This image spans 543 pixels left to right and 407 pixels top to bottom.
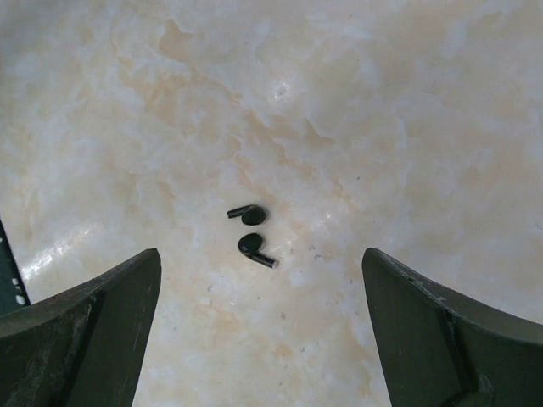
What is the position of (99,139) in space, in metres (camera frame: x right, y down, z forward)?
(-0.153, -0.057, 0.326)

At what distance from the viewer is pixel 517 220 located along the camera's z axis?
0.222 metres

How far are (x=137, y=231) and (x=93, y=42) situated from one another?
7.06 inches

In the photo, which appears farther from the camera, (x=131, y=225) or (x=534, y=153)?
(x=131, y=225)

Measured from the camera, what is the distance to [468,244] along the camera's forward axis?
9.04 inches

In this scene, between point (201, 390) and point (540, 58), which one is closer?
point (540, 58)

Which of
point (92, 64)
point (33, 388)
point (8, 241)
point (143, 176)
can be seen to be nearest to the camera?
point (33, 388)

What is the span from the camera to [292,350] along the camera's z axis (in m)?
0.261

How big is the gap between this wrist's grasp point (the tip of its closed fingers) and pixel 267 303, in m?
0.131

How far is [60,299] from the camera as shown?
0.092 meters

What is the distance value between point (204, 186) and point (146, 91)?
0.331 feet

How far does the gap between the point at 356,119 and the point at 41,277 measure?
0.314 meters

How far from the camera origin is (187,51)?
0.990 feet

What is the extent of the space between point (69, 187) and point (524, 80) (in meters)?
0.364

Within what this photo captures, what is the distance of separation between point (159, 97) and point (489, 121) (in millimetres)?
247

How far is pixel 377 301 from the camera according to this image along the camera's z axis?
12.9 centimetres

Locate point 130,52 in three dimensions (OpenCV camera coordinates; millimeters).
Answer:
(-124, -132, 320)

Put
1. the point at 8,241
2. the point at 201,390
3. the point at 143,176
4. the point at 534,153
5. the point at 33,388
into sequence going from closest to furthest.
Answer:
the point at 33,388
the point at 534,153
the point at 201,390
the point at 143,176
the point at 8,241

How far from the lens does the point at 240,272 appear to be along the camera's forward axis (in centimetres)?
27.7

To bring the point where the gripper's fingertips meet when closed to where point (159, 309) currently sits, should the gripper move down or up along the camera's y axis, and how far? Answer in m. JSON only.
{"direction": "down", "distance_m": 0.065}

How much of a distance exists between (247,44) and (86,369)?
10.16 inches

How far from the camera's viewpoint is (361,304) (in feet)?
0.815

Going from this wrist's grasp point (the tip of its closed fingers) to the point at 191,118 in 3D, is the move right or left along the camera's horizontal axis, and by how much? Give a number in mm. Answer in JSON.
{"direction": "left", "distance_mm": 61}

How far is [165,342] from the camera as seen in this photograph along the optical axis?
29.4 centimetres

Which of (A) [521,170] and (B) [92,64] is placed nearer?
(A) [521,170]

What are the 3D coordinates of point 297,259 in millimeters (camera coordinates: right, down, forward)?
(19, 40, 264)

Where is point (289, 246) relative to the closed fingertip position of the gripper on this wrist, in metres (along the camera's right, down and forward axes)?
(0.017, 0.010, 0.117)
